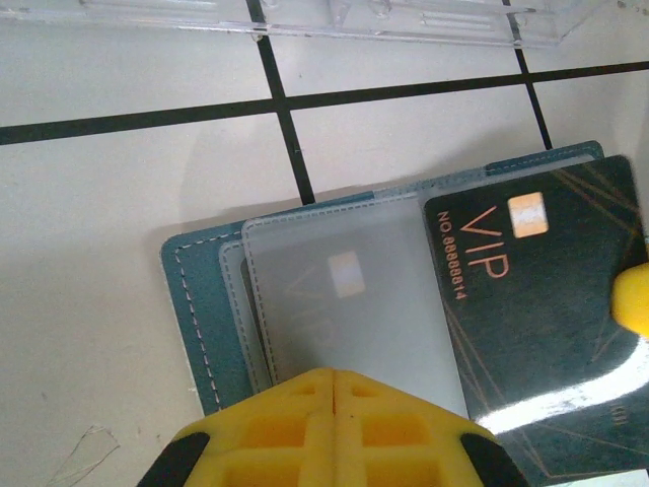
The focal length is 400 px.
The distance of the surface at (518, 119) from the surface at (345, 277) is about 0.094 m.
Between the surface at (448, 269) and the surface at (43, 401), the nearer to the camera turns out to be the surface at (43, 401).
The depth of the surface at (71, 95) is 0.091 m.
The segment joining the surface at (267, 96) and the surface at (404, 420) has a length of 0.086 m.
The distance between the lens and the surface at (267, 96) is 0.109 m.
